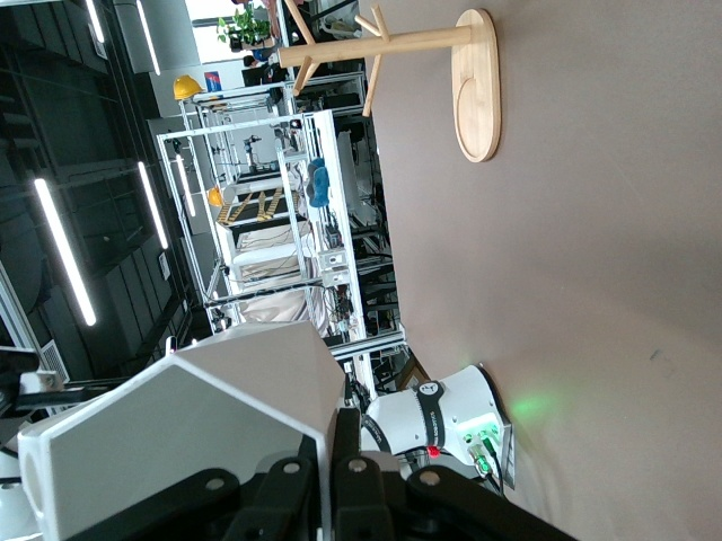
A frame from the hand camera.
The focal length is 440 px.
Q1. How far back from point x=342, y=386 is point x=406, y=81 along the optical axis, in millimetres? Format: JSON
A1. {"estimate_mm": 848}

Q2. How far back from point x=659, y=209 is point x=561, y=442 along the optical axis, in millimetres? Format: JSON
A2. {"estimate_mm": 261}

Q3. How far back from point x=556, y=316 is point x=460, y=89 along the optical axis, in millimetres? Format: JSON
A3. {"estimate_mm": 115}

